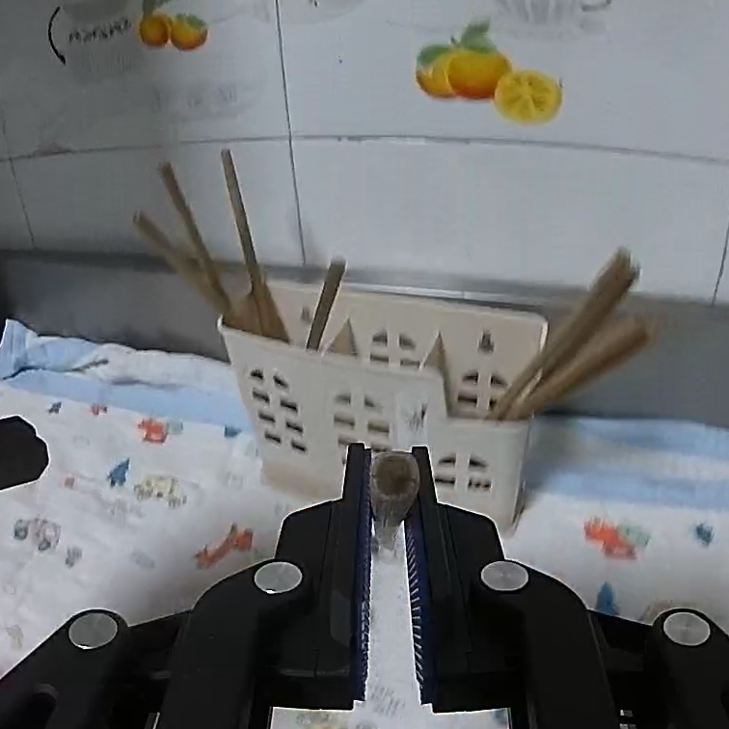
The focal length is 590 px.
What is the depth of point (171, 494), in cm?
42.6
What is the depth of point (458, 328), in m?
0.367
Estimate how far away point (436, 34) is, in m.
0.367
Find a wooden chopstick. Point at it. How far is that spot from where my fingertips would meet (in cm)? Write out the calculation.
Where the fingertips would meet: pixel (384, 478), depth ≈ 12.9 cm
Wooden chopstick: pixel (391, 489), depth ≈ 10.8 cm
Ahead = object depth − fingertip depth = 10.8 − 12.9 = -2.1 cm
Right of the fingertips ≈ 0.1 cm
Down from the fingertips ≈ -0.4 cm
Total distance = √(ahead² + right² + down²) = √((-2.1)² + 0.1² + (-0.4)²) = 2.1 cm
